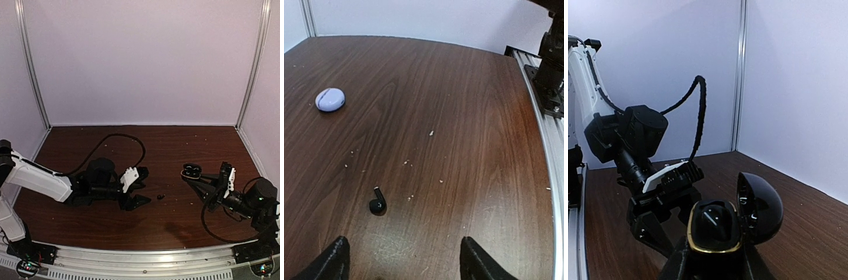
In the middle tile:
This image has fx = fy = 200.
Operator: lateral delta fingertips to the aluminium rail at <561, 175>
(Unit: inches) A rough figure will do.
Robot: The sideways correction needed to align the end effector with the aluminium rail at <561, 175> is 9 in right.
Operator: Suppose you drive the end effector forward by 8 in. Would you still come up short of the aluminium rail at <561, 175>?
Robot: No.
